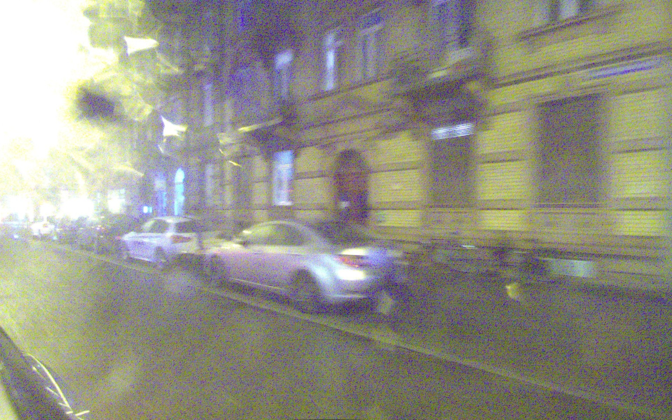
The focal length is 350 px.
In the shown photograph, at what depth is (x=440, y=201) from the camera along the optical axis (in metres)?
9.07

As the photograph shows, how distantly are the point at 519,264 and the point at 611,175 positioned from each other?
2.38 m

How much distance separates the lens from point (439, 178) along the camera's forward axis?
909cm

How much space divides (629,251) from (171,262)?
389 inches

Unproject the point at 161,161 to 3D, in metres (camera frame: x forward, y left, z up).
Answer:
(18.89, 9.15, 2.48)

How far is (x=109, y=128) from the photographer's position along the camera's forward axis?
2592cm

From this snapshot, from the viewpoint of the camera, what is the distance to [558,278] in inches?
273

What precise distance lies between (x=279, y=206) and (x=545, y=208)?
28.2 ft

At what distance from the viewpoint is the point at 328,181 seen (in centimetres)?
1144

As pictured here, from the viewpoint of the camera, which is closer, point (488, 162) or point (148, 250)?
point (488, 162)

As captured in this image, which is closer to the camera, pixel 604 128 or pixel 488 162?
pixel 604 128

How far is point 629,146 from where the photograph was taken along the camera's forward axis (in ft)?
21.2

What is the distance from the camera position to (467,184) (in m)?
8.61

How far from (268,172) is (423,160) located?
6.49 m

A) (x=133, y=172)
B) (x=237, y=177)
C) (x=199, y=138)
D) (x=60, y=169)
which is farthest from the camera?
(x=60, y=169)

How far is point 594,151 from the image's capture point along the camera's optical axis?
22.8 ft

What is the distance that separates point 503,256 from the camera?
7.82 meters

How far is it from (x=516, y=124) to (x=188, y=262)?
844 cm

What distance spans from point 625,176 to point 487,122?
280cm

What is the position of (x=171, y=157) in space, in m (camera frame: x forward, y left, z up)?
(18.88, 8.62, 2.70)

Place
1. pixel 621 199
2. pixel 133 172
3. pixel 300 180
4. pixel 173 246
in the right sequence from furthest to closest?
pixel 133 172 > pixel 300 180 > pixel 173 246 > pixel 621 199

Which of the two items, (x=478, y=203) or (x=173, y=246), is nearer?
(x=478, y=203)

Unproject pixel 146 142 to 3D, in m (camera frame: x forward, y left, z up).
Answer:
(18.87, 9.96, 3.50)
